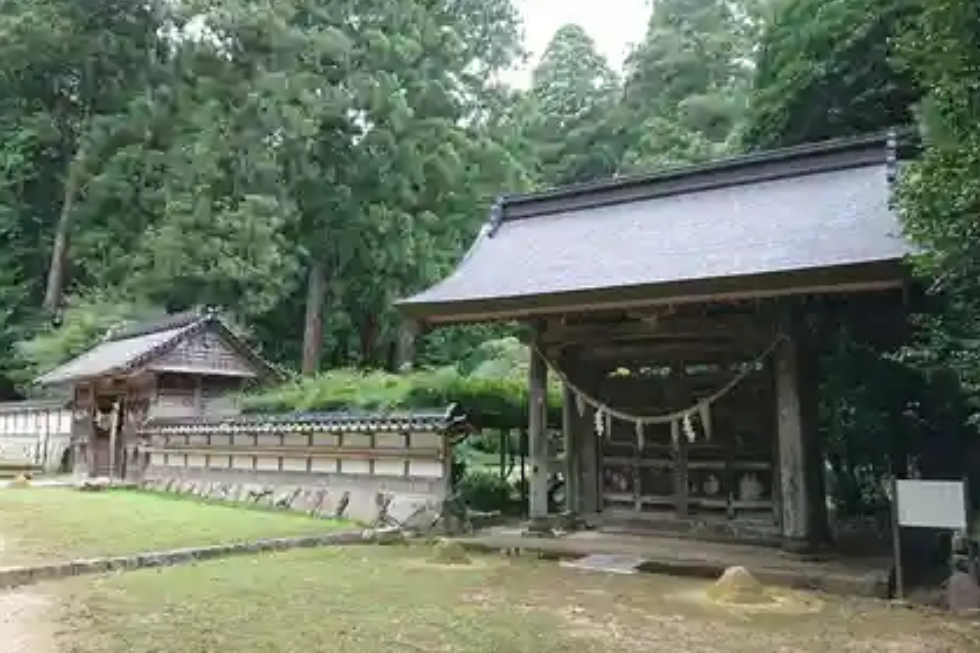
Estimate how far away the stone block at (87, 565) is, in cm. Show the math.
Endpoints: (72, 571), (108, 566)
Actual span ≈ 37.5 cm
Apparent span = √((108 - 72)² + (571 - 566)²) = 36 px
Focal length ≈ 840 px
Depth = focal length × actual span / apparent span = 840 × 37.5 / 36 = 875.0 cm
